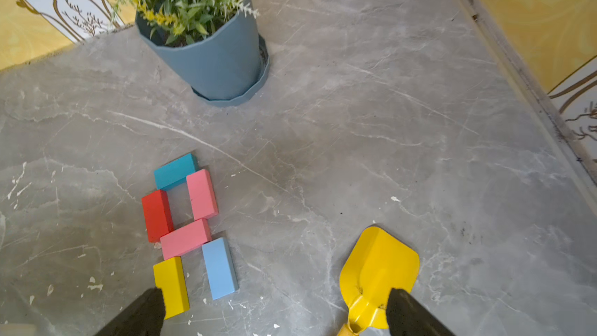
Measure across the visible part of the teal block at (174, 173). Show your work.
Physical span ≈ 6.5 cm
Endpoints: (155, 183), (197, 162)
Apparent span = sqrt((197 - 155)^2 + (183 - 162)^2) = 47 px
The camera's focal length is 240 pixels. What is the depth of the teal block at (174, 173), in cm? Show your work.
Distance = focal length * physical span / apparent span = 240 * 6.5 / 47 = 33.2 cm
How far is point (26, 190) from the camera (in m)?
0.387
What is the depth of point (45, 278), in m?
0.335
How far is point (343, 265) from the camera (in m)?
0.273
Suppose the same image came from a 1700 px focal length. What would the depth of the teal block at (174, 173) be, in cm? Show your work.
Distance = focal length * physical span / apparent span = 1700 * 6.5 / 47 = 235.1 cm
